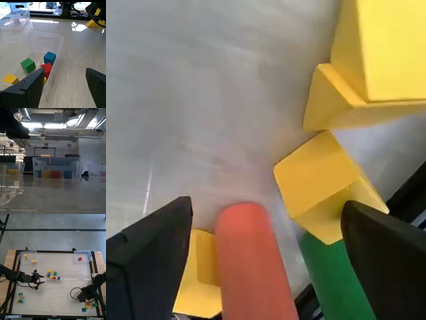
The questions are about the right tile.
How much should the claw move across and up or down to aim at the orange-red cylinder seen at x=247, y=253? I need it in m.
Left: 0.009 m, then down: 0.018 m
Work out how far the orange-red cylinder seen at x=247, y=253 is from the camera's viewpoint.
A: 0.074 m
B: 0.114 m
B
